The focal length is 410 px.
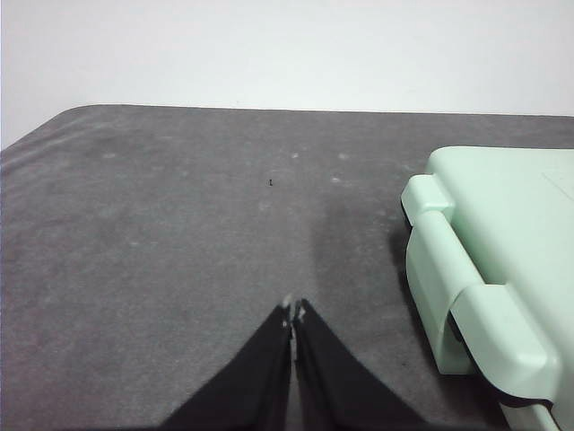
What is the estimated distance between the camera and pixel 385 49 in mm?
654

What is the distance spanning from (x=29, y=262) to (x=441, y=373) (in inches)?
12.62

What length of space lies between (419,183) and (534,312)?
13.3 cm

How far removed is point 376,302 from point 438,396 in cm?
8.0

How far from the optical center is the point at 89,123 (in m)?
0.617

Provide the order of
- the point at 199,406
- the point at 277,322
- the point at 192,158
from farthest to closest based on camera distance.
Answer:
the point at 192,158 > the point at 277,322 > the point at 199,406

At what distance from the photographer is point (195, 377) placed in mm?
245

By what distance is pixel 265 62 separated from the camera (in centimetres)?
66.1

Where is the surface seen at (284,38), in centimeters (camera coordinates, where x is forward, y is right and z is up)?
(64.2, -1.4, 27.9)

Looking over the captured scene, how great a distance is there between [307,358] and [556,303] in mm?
147

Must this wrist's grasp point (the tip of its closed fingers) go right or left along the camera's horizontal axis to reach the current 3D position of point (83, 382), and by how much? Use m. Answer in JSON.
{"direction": "left", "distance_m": 0.124}

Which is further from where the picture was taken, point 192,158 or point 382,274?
point 192,158

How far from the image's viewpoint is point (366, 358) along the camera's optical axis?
0.259 m

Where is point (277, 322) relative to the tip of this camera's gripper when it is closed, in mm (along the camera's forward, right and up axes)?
(-21, -5, 3)

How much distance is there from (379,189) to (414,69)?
1.047 ft

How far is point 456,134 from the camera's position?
61.4cm

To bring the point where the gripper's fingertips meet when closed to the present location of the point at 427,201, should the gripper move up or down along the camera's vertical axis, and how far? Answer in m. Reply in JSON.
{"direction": "up", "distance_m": 0.039}

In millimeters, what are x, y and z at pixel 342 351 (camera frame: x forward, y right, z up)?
(88, 10, -29)

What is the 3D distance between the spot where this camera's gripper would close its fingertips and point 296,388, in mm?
138

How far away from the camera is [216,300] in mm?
301

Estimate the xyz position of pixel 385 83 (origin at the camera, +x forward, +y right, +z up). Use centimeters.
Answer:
(68.2, 15.3, 22.2)

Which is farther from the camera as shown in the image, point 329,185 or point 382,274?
point 329,185

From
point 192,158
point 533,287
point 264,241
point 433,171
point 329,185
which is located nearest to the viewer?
point 533,287

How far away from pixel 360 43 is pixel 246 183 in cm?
34.3

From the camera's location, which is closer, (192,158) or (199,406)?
(199,406)

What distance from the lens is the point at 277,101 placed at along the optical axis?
694 mm

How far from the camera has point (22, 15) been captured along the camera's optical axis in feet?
2.025
